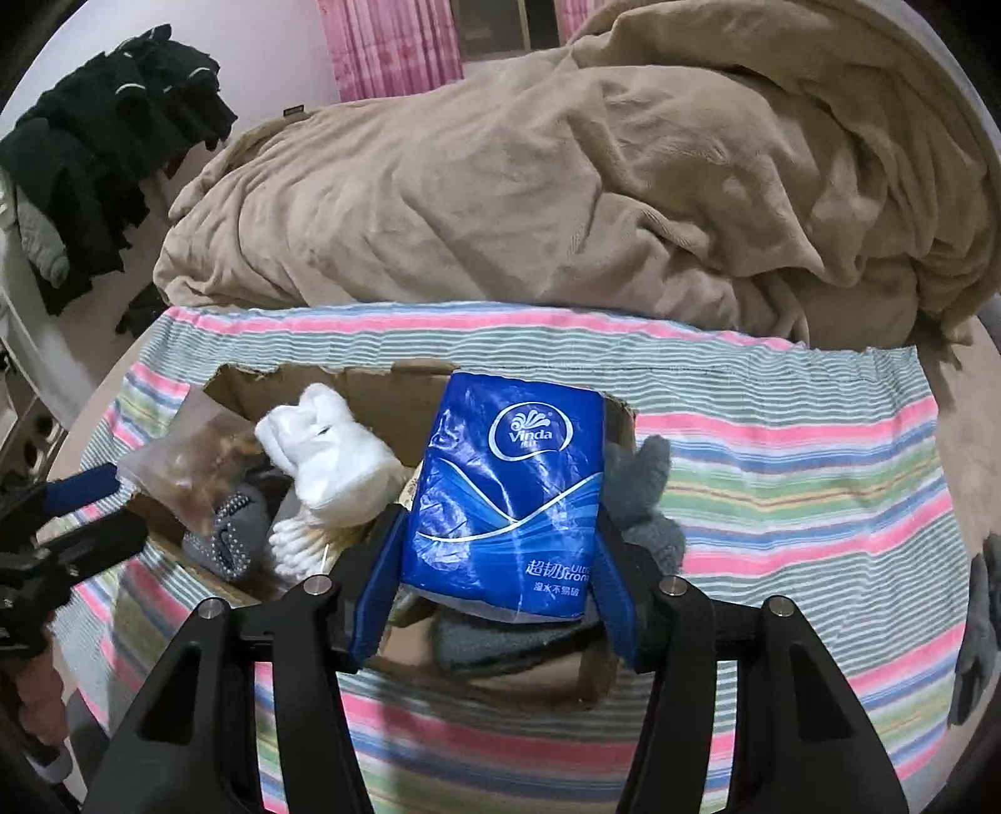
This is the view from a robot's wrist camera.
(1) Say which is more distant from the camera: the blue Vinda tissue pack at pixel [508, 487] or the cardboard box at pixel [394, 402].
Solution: cardboard box
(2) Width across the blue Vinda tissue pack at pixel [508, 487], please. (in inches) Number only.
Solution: 2
